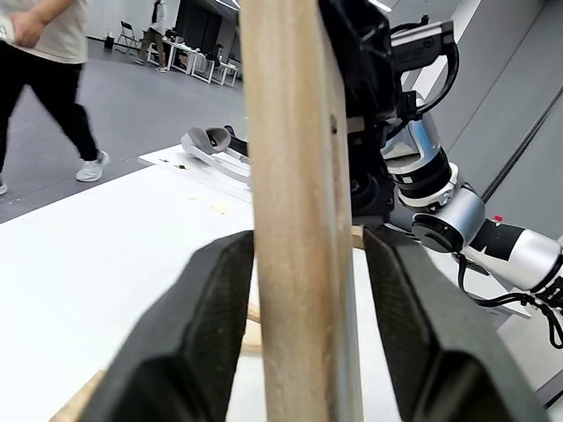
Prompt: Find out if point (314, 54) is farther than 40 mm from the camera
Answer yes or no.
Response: Yes.

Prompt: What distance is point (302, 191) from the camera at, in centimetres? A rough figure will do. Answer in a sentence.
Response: Seen from the camera, point (302, 191) lies at a depth of 8 cm.

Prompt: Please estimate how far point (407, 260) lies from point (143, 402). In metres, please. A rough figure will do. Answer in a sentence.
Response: Point (407, 260) and point (143, 402) sit about 0.07 m from each other.

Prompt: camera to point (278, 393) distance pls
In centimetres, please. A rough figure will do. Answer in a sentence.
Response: Point (278, 393) sits 8 cm from the camera.

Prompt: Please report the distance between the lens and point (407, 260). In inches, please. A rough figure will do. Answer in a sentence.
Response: The camera sees point (407, 260) at a depth of 3 in.

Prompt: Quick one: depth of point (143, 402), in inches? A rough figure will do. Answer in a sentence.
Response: In camera coordinates, point (143, 402) has a depth of 2 in.

